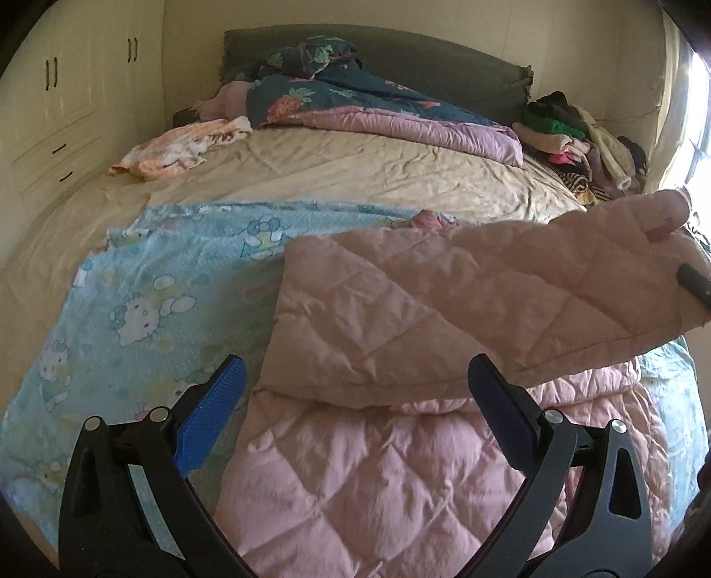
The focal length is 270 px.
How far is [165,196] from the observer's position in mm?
488

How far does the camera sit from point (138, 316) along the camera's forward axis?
0.853ft

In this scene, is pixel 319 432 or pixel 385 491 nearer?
pixel 385 491

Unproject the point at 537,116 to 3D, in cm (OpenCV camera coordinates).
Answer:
(118.3, -108.0, 123.1)

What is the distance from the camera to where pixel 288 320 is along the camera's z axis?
0.732ft

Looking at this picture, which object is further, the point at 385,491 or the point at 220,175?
the point at 220,175

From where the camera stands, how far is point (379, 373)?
18.1 centimetres

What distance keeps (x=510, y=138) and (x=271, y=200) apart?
1.10m

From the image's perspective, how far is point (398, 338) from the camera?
0.642ft

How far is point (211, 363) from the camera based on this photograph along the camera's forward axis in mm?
235

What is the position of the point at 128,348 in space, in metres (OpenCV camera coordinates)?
(-0.262, 0.075, 0.227)

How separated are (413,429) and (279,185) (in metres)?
0.51

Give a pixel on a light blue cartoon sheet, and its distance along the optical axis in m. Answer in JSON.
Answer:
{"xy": [146, 284], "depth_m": 0.293}

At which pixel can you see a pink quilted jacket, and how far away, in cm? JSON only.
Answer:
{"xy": [377, 467], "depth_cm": 16.6}

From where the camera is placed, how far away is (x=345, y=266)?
255mm

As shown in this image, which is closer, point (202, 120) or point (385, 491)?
point (385, 491)

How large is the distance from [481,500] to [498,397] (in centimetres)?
14.7

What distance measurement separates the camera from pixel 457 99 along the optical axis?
1.40 meters

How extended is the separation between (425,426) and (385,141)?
942 millimetres
